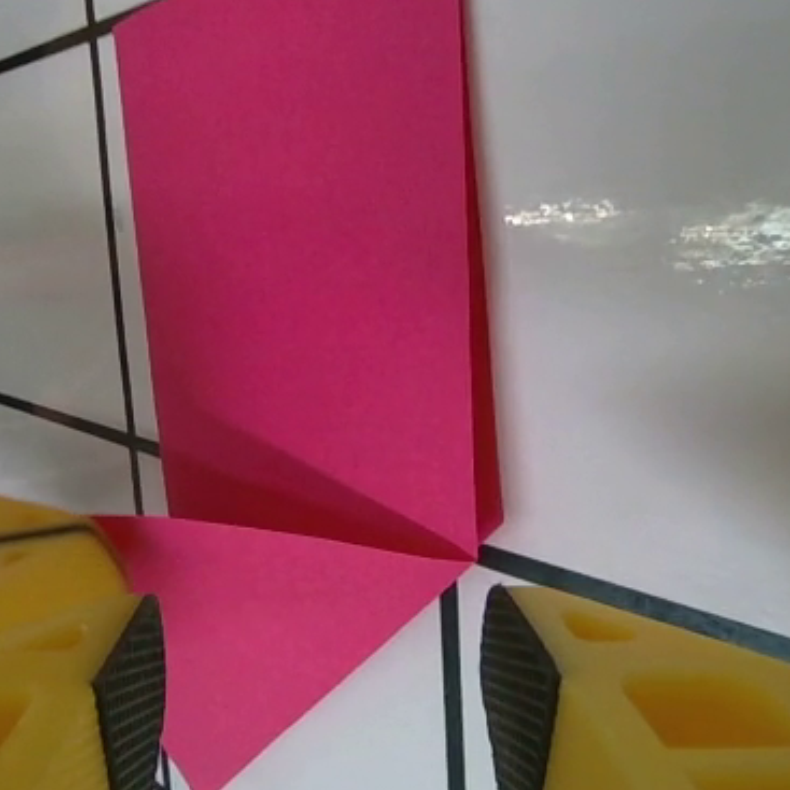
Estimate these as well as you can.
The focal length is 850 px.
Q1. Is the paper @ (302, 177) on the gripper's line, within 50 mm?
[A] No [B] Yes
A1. [B]

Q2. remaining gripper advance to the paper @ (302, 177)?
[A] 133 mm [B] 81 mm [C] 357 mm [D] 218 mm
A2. [B]

